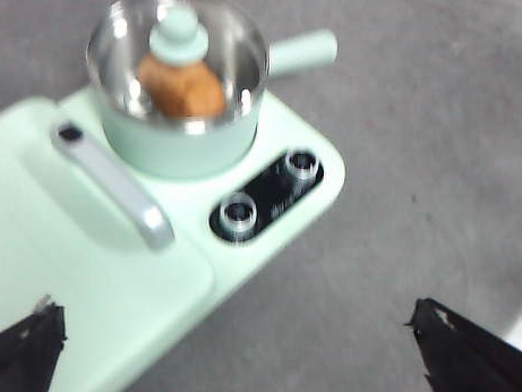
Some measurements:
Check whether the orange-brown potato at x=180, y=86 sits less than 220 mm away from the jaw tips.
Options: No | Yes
No
